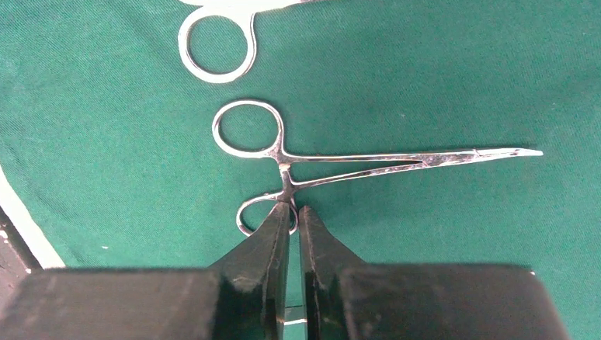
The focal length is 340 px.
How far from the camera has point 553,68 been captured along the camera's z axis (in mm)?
118

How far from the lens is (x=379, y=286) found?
3.3cm

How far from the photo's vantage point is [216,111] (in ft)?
0.427

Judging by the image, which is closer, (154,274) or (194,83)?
(154,274)

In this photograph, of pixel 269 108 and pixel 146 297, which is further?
pixel 269 108

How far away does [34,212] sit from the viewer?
0.502 feet

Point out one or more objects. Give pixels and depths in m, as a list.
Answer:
- forceps [448,159]: 0.134 m

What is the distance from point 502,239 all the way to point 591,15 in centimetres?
9.1

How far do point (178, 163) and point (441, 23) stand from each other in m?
0.113

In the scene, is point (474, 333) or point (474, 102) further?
point (474, 102)

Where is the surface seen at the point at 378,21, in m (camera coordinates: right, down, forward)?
(0.027, -0.051, 0.114)

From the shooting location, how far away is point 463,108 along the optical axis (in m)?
0.125

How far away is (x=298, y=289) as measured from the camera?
0.168 meters

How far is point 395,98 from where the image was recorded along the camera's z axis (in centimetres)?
12.5

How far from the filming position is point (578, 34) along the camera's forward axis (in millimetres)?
113

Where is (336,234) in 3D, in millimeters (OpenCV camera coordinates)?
(16, 29, 152)

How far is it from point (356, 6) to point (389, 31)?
14 mm

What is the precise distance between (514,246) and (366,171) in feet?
0.256
